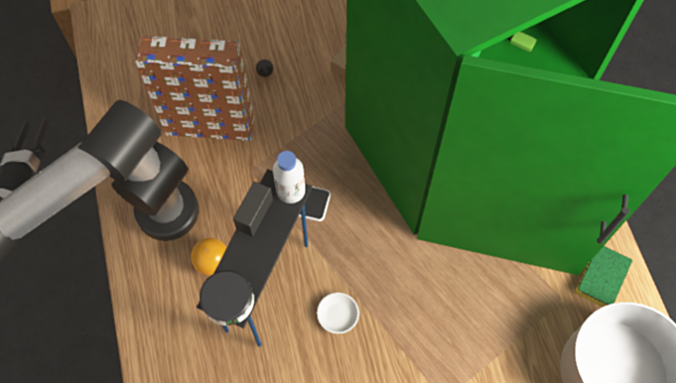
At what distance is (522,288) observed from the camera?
5.031 feet

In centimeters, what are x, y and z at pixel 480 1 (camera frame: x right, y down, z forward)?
(18.8, -25.0, 104.2)

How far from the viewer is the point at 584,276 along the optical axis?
1515mm

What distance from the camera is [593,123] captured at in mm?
1057

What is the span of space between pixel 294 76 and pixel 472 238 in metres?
0.544

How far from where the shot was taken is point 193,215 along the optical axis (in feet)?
5.122

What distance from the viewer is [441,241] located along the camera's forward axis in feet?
5.090

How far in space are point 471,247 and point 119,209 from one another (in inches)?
28.21

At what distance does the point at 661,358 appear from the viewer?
58.02 inches

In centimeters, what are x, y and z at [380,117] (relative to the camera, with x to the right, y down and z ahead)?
(7.7, -13.3, 142.0)

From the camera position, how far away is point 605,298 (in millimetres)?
1496

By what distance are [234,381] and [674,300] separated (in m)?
1.404

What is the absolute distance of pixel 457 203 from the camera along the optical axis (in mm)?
1379

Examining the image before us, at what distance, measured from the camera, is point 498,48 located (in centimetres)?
137.8

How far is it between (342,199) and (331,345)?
303 millimetres

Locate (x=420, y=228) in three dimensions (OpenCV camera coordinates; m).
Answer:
(0.159, 0.072, 1.518)

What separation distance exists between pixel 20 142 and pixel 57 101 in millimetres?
1056

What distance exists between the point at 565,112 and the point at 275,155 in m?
0.744
